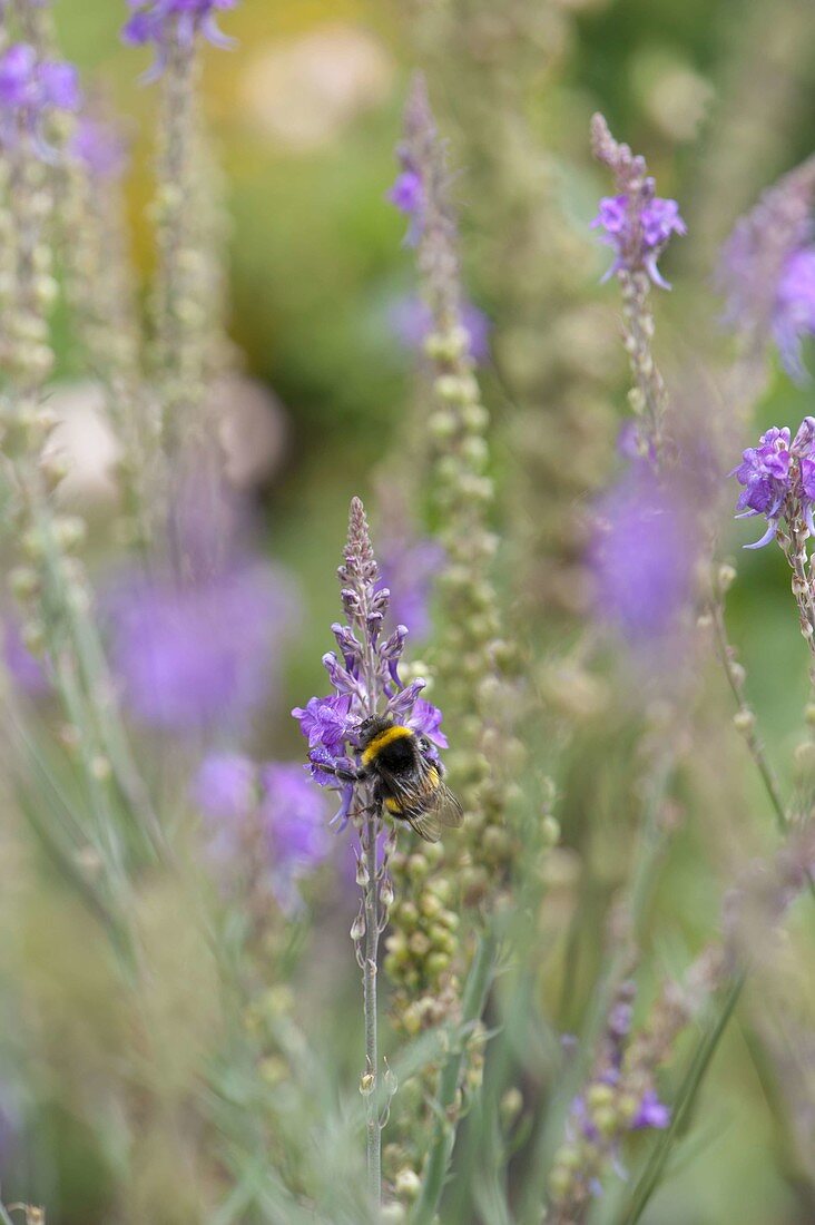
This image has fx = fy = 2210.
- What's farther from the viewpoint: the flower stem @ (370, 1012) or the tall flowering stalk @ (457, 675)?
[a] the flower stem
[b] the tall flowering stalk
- b
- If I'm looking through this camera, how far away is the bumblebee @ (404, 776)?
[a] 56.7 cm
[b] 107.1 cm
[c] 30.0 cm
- c
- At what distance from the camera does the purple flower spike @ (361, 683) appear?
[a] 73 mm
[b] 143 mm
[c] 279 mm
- c
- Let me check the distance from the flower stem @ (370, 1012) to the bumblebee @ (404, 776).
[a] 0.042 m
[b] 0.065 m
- a
